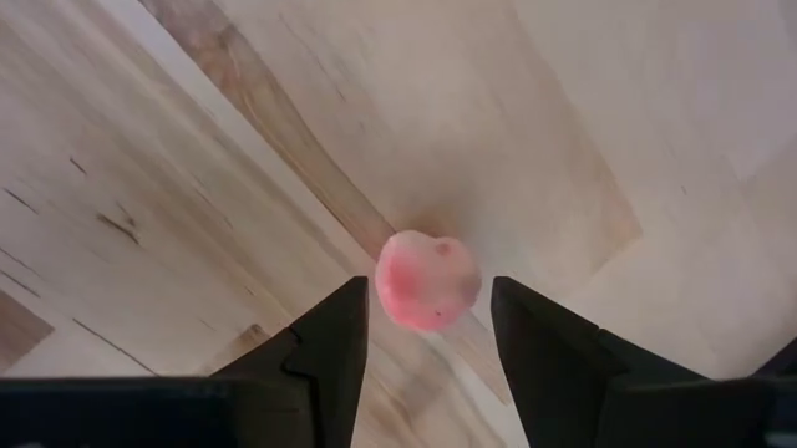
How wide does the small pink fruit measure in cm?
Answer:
3.2 centimetres
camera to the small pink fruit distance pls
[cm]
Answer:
12.1 centimetres
